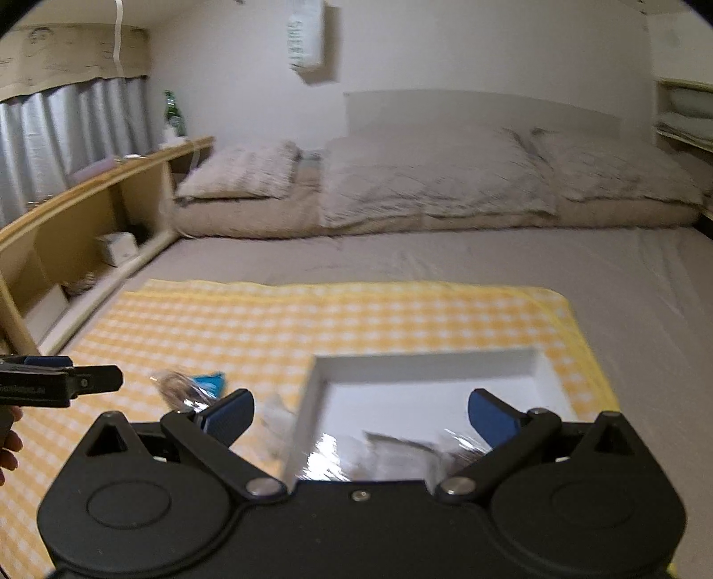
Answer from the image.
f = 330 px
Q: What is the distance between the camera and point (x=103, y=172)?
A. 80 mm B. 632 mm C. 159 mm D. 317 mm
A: B. 632 mm
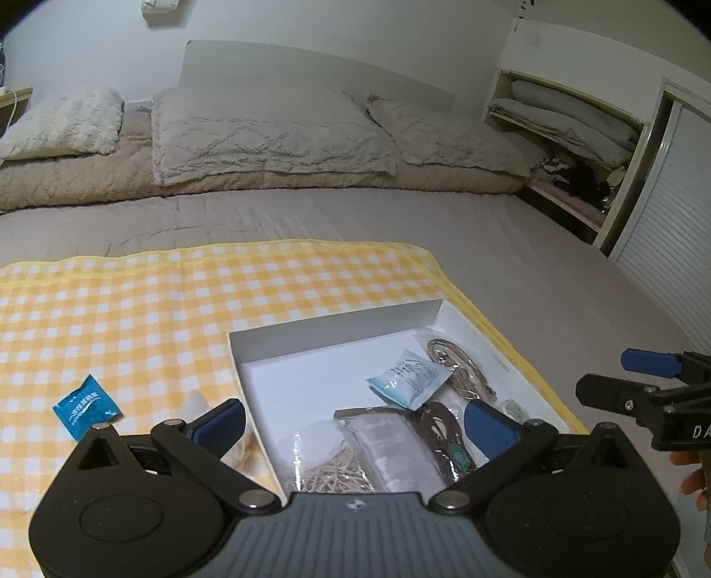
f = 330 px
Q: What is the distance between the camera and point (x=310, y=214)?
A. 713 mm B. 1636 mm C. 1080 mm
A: A. 713 mm
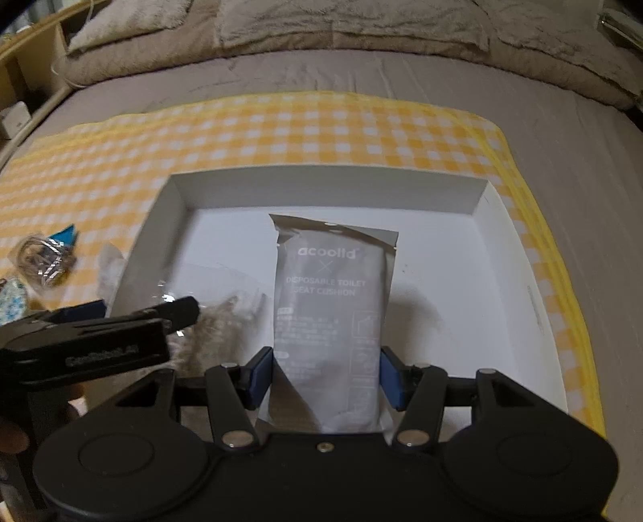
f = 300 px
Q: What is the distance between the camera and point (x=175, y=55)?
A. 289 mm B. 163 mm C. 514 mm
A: C. 514 mm
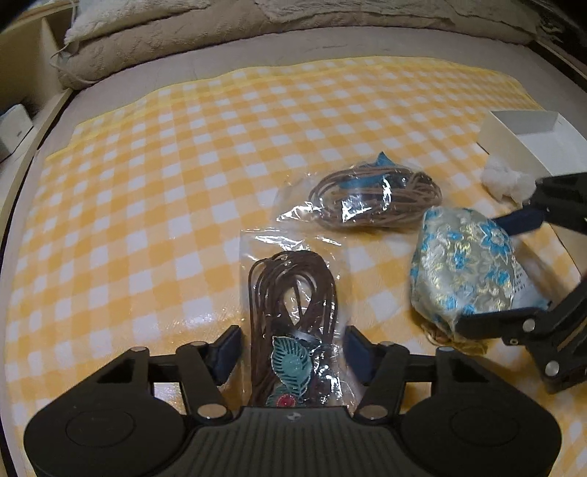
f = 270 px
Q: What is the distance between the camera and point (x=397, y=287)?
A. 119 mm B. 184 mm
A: B. 184 mm
